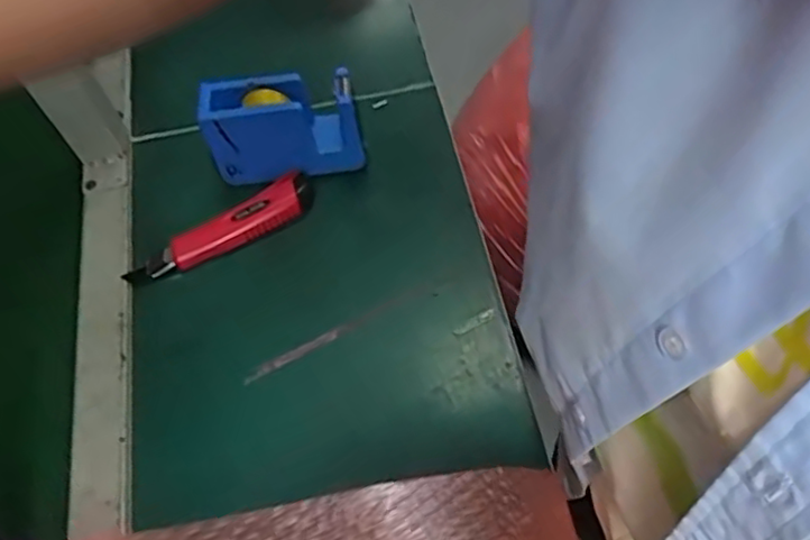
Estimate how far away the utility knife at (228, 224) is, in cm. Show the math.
Edges: (132, 284), (309, 185)
Physical size parallel to the image plane ≈ 17.7 cm
Size in pixels = √((309 - 132)² + (284 - 185)²) = 203 px
Focal length ≈ 700 px
Depth = focal length × physical size / size in pixels = 700 × 17.7 / 203 = 61.0 cm
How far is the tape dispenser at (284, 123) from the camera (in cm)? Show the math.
Edges: (201, 133), (358, 117)
Physical size parallel to the image plane ≈ 14.0 cm
Size in pixels = √((358 - 201)² + (133 - 117)²) = 158 px
Depth = focal length × physical size / size in pixels = 700 × 14.0 / 158 = 62.0 cm
